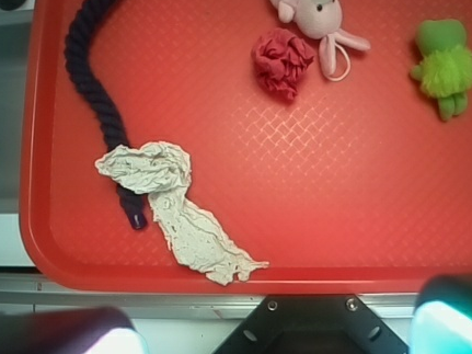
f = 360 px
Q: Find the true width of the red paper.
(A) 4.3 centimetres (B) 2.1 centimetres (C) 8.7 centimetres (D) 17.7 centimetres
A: A
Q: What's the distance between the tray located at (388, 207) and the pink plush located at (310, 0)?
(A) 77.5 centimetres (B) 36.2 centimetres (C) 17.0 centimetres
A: C
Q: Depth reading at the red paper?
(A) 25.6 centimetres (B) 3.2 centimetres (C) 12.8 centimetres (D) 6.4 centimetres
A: A
